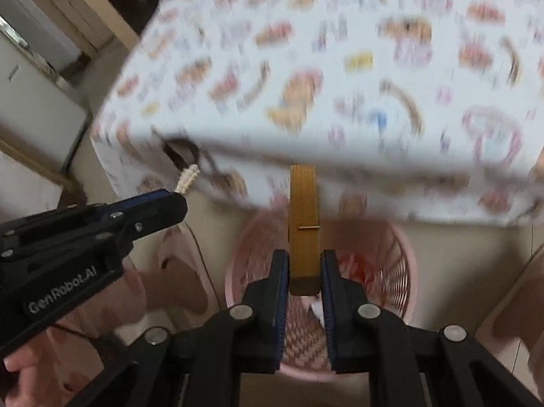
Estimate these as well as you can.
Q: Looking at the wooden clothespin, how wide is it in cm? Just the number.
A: 1.4
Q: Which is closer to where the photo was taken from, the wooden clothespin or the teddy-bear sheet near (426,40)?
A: wooden clothespin
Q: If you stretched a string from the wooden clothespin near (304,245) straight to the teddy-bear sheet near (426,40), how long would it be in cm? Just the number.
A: 14.6
